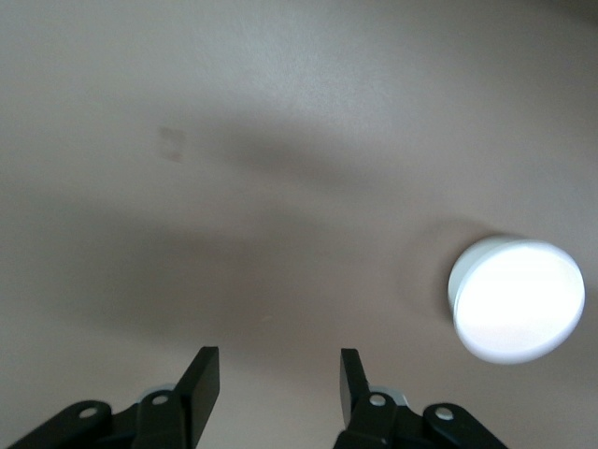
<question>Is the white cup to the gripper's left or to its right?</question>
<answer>right</answer>
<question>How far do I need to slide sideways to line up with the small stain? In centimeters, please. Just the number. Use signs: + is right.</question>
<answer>-11.1</answer>
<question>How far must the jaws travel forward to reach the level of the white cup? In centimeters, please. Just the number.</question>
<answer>18.1</answer>
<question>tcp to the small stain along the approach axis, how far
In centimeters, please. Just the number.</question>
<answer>17.9</answer>
